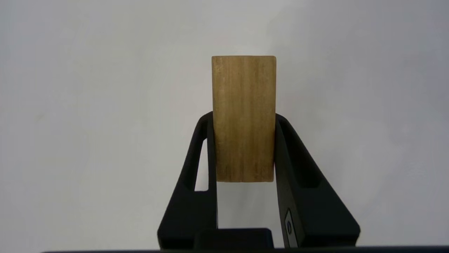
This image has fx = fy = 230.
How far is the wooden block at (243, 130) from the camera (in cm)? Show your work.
Real span ~ 5.8 cm
Edges: (243, 56), (243, 181)
Apparent span = 181 - 56 = 125 px
Depth = focal length * real span / apparent span = 230 * 5.8 / 125 = 10.7 cm
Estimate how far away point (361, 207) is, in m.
0.201
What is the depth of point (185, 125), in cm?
20.5
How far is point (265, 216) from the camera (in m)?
0.206
